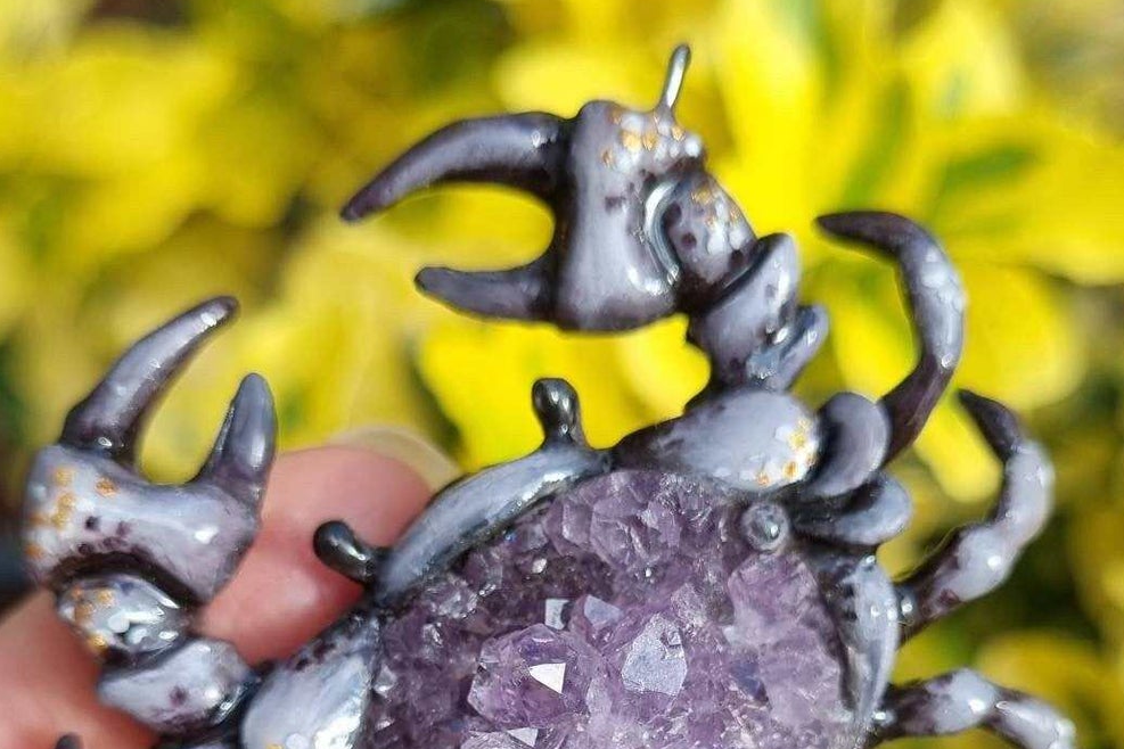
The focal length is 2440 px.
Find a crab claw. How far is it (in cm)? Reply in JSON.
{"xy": [137, 505], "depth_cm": 15.3}
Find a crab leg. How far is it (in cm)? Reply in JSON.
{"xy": [924, 304], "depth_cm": 15.5}
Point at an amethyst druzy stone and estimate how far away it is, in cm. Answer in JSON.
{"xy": [606, 710], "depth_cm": 15.5}
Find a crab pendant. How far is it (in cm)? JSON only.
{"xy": [559, 649], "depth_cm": 15.5}
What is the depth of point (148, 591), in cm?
15.7
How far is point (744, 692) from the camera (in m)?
0.157
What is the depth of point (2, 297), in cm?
20.0
